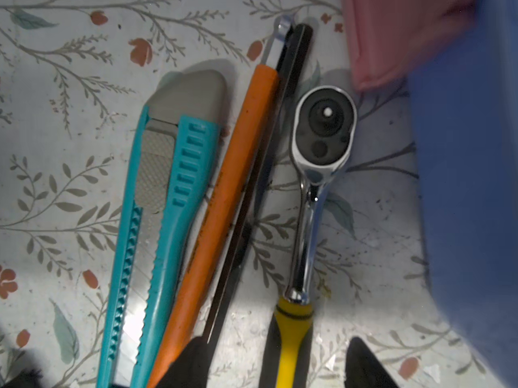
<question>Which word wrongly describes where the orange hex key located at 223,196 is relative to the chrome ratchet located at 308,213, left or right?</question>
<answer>right</answer>
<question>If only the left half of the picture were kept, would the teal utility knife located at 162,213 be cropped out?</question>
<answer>no</answer>
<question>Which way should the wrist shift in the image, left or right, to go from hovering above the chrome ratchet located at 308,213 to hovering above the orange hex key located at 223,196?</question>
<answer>left</answer>
